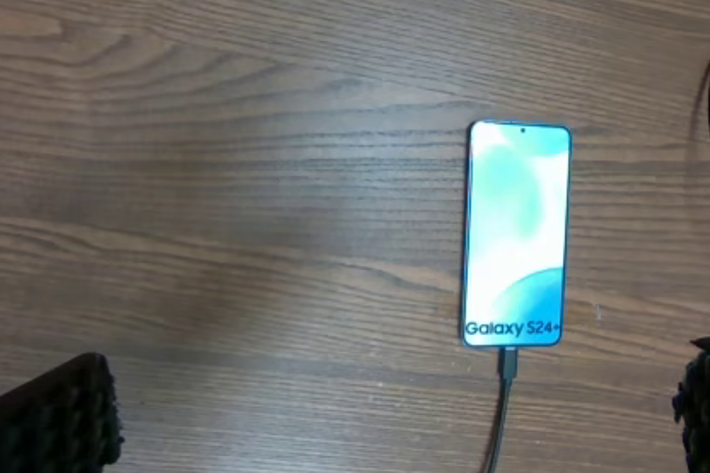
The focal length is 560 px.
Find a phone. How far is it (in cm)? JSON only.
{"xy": [521, 152], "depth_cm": 38.6}
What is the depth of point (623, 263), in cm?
41.5
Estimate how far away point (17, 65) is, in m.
0.33
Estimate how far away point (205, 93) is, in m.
0.35
